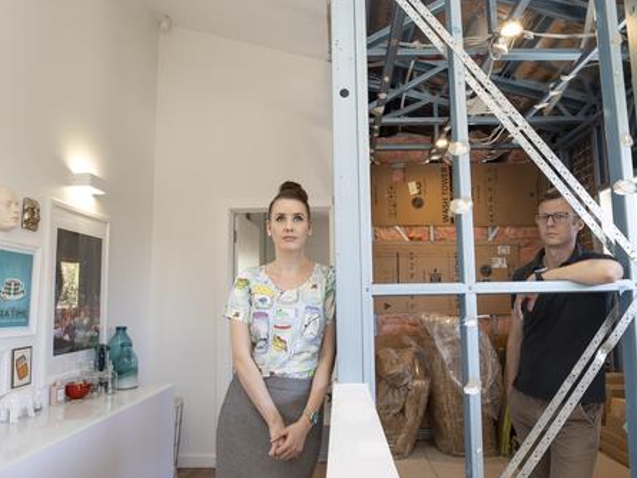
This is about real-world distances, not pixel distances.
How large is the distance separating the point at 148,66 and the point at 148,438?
264 centimetres

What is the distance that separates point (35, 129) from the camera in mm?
2701

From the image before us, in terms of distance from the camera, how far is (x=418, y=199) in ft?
15.1

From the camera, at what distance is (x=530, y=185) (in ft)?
15.0

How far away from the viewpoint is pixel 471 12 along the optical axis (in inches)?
119

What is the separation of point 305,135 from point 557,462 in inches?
119

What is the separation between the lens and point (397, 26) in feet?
8.60

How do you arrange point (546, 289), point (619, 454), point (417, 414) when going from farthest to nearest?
point (417, 414) > point (619, 454) > point (546, 289)

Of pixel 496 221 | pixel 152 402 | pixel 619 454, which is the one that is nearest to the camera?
pixel 619 454

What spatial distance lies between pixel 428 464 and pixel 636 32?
124 inches

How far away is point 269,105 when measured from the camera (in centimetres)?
416

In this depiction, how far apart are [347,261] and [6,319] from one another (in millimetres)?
1963

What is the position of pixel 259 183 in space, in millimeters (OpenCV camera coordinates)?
(-451, -429, 4115)

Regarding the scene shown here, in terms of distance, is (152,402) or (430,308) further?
(430,308)

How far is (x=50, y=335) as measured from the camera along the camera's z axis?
9.24ft

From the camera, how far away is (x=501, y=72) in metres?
3.58

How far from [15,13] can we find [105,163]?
1056 mm

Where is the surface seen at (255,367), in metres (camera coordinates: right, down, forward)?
(-0.18, 0.38, 1.57)

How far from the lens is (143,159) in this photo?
3.99 meters

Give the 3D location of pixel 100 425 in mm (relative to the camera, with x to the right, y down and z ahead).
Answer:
(-1022, 880, 2556)

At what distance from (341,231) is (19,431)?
1889 mm

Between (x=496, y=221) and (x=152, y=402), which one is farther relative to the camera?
(x=496, y=221)

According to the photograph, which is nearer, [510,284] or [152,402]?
[510,284]
